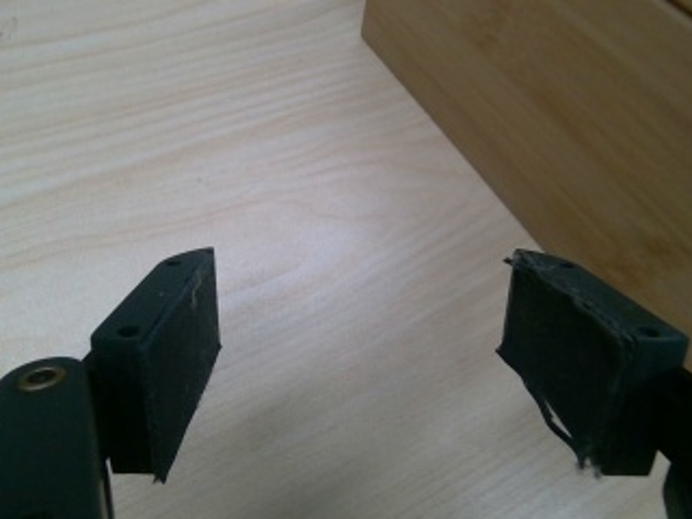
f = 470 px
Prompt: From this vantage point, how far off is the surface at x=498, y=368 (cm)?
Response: Roughly 13 cm.

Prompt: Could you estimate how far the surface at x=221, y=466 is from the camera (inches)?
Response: Close to 4 in.

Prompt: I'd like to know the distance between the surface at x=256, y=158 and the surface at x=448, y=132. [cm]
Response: Best guess: 7 cm.

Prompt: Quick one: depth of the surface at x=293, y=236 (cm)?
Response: 15 cm from the camera.

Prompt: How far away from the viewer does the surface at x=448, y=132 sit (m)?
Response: The depth is 0.17 m.

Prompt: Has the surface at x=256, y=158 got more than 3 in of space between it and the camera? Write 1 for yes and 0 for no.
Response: 1

